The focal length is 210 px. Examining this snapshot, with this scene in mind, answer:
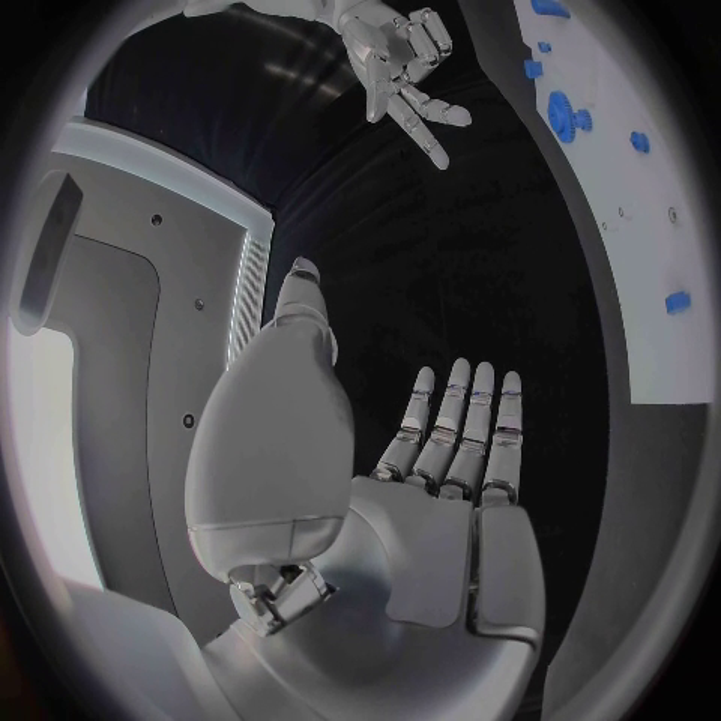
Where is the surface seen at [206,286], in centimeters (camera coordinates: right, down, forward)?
(-110.7, -42.4, 114.7)

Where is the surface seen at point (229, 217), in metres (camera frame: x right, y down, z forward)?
(-1.075, -0.923, 1.264)

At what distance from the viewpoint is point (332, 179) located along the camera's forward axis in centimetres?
110.0

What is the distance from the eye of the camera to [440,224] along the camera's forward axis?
2.095 feet

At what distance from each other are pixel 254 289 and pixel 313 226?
629mm

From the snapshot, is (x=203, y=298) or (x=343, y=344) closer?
(x=343, y=344)

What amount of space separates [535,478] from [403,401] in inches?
17.29

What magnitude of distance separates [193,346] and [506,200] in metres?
1.729

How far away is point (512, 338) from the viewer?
0.467 m

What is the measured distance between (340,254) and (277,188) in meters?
1.113

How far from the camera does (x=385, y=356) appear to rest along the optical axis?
0.722 m

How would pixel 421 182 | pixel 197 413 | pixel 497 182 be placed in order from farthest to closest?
1. pixel 197 413
2. pixel 421 182
3. pixel 497 182

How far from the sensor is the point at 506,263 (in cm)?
49.0

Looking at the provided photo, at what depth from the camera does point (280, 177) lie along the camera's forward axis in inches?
53.26

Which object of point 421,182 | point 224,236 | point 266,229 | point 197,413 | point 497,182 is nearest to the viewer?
point 497,182

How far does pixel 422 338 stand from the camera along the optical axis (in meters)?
0.641

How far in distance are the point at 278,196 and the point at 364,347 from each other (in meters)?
1.545

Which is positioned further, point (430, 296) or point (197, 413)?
point (197, 413)

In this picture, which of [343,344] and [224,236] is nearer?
[343,344]

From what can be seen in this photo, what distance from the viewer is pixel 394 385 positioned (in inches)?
26.97

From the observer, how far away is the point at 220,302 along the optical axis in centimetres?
121.3

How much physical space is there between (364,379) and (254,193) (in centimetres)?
169.4

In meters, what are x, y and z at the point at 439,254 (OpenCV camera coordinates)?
(0.257, -0.292, 0.633)
